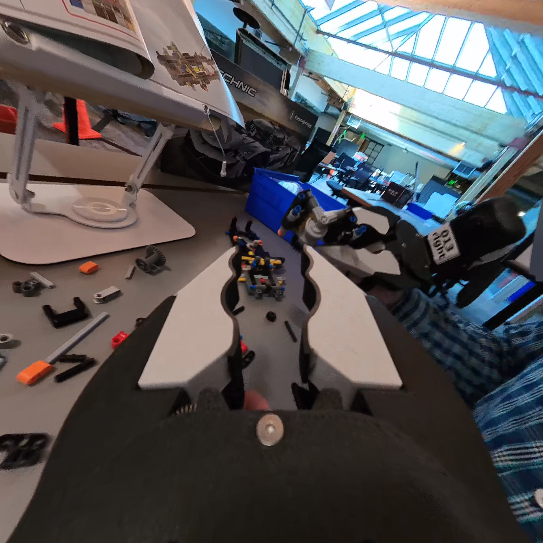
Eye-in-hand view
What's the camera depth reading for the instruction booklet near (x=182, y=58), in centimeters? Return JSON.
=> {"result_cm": 29.4}
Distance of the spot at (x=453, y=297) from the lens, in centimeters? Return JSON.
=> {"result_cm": 303.2}
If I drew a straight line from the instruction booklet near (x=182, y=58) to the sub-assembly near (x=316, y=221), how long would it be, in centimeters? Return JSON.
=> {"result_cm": 30.0}
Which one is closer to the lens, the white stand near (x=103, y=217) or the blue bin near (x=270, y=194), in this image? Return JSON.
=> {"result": "white stand"}
